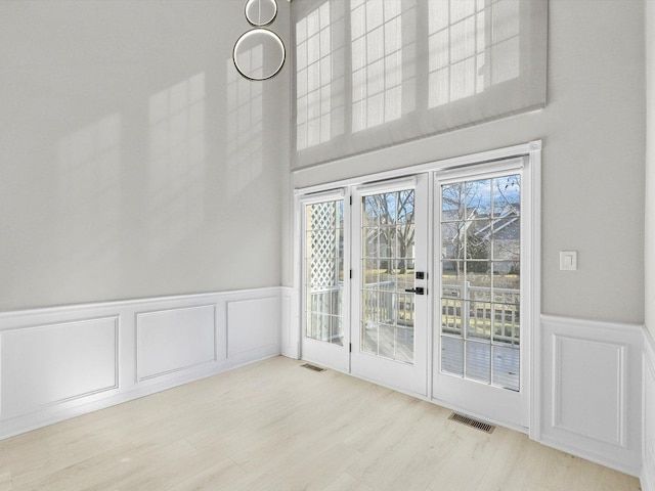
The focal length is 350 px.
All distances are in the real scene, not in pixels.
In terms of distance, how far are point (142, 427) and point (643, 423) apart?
3.33m

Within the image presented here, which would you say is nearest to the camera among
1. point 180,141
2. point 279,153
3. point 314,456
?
point 314,456

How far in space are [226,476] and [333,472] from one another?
642mm

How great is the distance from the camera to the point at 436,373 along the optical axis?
9.91ft

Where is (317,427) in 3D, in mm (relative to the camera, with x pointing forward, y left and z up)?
(2672, 74, -1388)

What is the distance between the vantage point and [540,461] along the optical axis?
2227 mm

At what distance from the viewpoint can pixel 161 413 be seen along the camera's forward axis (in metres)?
2.90

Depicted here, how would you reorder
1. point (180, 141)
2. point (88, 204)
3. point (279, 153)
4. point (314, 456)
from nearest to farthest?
point (314, 456) → point (88, 204) → point (180, 141) → point (279, 153)

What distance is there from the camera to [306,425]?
2.71 metres

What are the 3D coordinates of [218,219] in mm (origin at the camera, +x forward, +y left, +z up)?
(3811, 1188, 284)

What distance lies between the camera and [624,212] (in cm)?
215

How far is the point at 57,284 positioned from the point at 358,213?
270 centimetres

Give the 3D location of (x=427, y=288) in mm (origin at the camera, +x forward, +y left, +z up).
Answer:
(3078, -878, -383)

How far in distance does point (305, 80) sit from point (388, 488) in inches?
159

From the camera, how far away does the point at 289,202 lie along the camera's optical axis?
14.3 ft

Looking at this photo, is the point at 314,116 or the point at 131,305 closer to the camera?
the point at 131,305

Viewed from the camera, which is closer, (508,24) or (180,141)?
(508,24)

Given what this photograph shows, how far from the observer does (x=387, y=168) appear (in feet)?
11.0

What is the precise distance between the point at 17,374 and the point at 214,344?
63.2 inches

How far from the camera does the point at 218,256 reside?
12.5ft

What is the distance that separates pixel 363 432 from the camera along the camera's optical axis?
2.59 m

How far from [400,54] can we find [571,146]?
67.0 inches

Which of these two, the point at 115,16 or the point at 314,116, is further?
the point at 314,116
